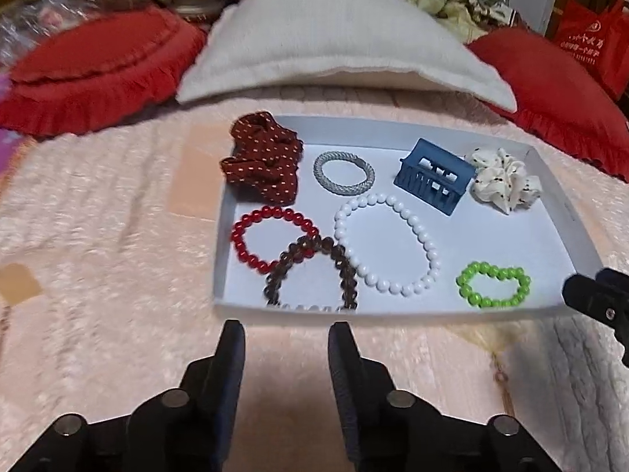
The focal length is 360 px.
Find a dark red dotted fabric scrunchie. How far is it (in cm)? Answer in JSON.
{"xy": [263, 159], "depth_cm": 27.9}
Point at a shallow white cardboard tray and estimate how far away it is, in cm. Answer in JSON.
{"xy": [573, 223], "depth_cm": 27.1}
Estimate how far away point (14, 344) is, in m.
0.21
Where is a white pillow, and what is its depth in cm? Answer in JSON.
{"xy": [341, 43], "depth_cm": 36.3}
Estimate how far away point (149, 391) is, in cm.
20.3
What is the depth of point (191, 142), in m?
0.35
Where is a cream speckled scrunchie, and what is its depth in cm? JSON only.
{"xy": [506, 180], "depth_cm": 29.2}
